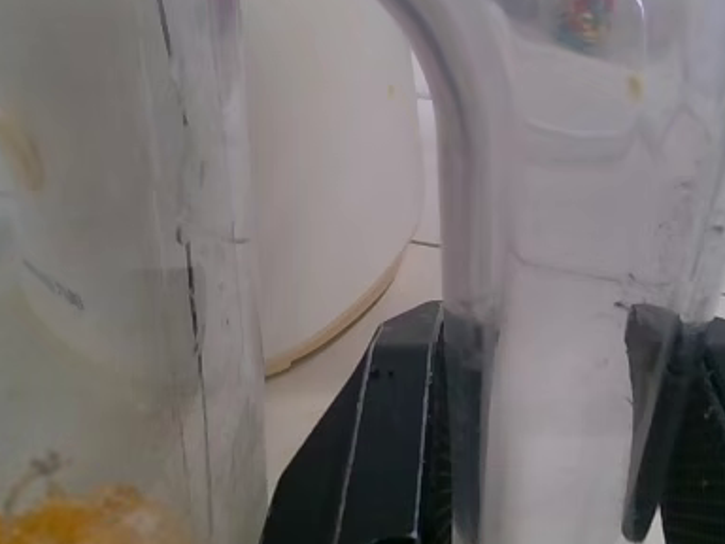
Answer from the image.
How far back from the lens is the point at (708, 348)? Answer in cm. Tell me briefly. Estimated at 7.5 centimetres.
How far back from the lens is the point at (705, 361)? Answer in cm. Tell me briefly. Estimated at 7.4 centimetres.
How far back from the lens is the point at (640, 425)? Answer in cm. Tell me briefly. Estimated at 7.8 centimetres.
